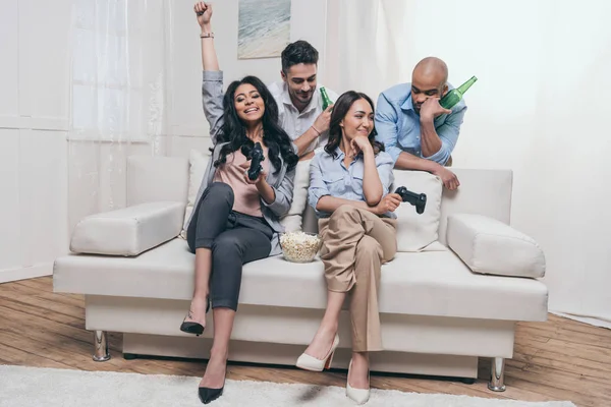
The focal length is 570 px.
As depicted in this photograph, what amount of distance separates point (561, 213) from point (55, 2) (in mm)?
2993

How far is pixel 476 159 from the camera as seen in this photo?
3.10m

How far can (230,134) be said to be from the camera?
84.5 inches

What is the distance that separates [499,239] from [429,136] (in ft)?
2.08

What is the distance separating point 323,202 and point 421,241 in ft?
1.41

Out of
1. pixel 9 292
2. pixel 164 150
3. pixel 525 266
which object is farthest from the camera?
pixel 164 150

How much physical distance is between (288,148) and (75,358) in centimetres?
107

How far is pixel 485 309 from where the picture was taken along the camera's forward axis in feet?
5.69

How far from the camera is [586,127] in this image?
2812 mm

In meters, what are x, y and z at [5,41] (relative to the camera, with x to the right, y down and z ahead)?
(-1.59, -0.86, 3.03)

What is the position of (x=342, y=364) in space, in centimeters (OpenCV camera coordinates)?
(12, 54, 192)

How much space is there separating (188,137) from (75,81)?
0.92 metres

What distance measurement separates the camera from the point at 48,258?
11.0ft

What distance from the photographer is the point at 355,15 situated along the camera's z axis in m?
3.38

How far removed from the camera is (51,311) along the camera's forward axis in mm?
2602

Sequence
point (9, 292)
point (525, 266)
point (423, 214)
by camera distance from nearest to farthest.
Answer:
point (525, 266), point (423, 214), point (9, 292)

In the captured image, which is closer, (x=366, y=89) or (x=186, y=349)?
(x=186, y=349)

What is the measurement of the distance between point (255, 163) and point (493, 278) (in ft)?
2.74

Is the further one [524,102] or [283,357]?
[524,102]

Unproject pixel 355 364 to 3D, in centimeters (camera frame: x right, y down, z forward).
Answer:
(15, 49, 174)

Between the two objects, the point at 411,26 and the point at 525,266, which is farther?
the point at 411,26

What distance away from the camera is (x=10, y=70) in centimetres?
306

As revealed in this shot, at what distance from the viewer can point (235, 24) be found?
3.83 m
